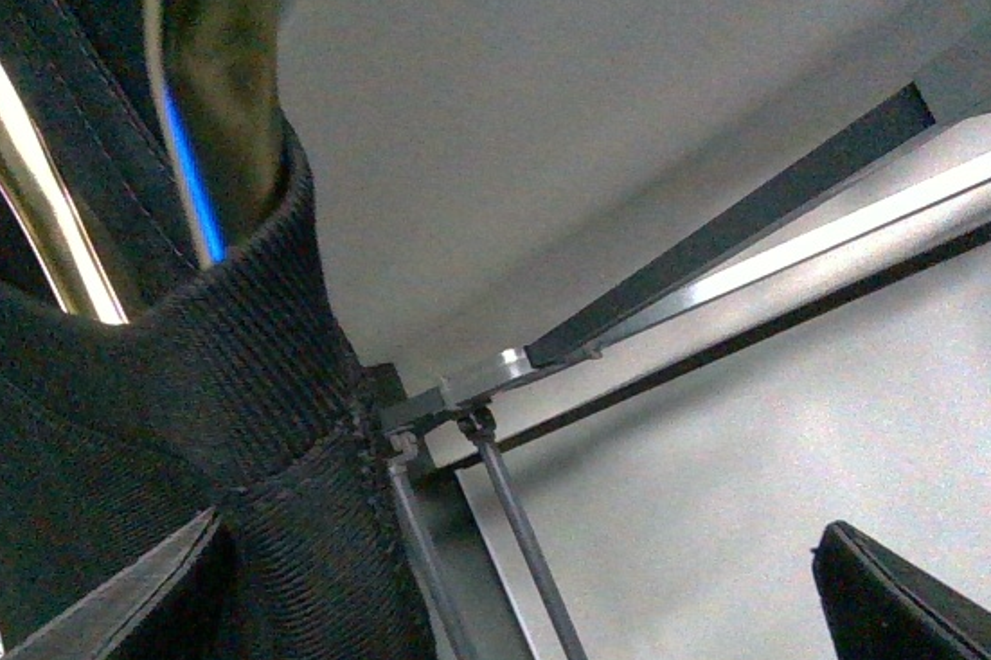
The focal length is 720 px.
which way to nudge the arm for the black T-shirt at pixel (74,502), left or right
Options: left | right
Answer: left
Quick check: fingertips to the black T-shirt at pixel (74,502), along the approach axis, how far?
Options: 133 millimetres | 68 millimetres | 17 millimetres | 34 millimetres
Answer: 17 millimetres
